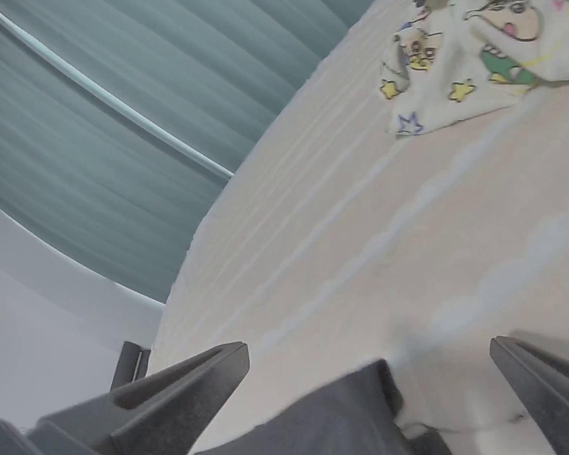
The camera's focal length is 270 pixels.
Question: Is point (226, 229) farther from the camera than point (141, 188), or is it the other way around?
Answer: point (141, 188)

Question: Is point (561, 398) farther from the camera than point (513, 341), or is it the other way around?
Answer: point (513, 341)

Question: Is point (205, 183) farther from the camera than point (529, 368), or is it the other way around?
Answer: point (205, 183)

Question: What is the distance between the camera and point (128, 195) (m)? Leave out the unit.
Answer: 1.777

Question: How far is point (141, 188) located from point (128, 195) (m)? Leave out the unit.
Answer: 0.130

